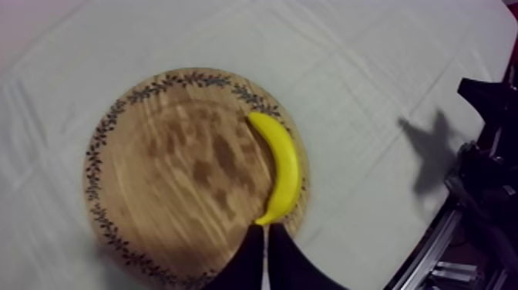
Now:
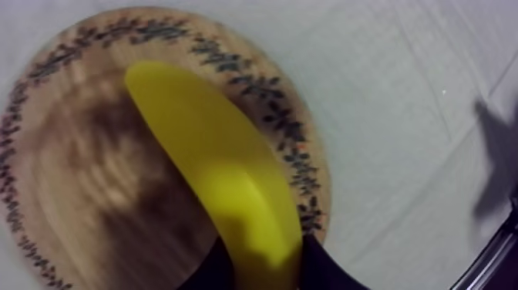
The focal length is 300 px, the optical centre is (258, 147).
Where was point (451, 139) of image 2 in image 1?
[384, 142]
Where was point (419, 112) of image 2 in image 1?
[359, 125]
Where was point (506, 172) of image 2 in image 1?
[435, 164]
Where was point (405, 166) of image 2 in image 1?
[355, 156]
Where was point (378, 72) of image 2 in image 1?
[331, 104]
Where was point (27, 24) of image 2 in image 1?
[125, 66]
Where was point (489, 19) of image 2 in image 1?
[404, 70]
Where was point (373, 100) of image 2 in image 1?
[329, 119]
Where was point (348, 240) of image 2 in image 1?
[324, 203]
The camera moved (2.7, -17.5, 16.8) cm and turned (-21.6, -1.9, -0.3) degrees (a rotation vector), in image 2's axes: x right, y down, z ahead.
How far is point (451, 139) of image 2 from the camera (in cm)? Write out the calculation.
In image 1: (384, 142)
Lens distortion: too large to triangulate
Estimated depth ≈ 26.9 cm
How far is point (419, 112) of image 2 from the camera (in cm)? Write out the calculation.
In image 1: (359, 125)
Lens distortion: too large to triangulate
Estimated depth ≈ 26.2 cm
